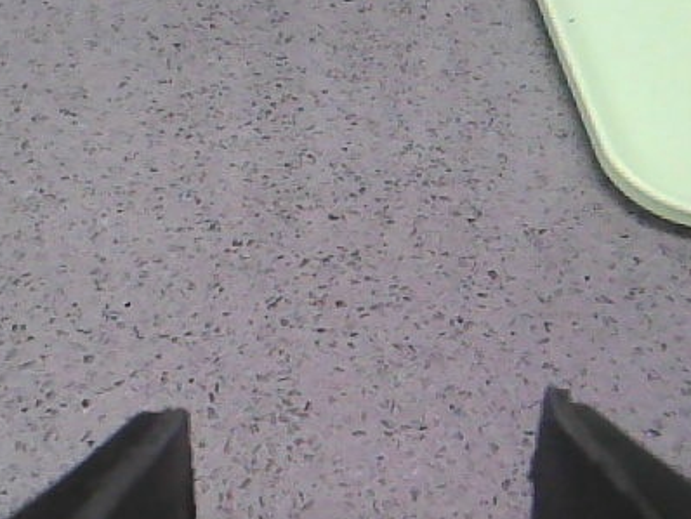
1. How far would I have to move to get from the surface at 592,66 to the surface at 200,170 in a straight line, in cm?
15.5 centimeters
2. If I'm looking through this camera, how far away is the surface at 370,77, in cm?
31.5 centimeters
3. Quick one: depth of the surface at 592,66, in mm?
324 millimeters
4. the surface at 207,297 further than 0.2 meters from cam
yes
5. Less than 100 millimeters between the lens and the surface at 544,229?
no
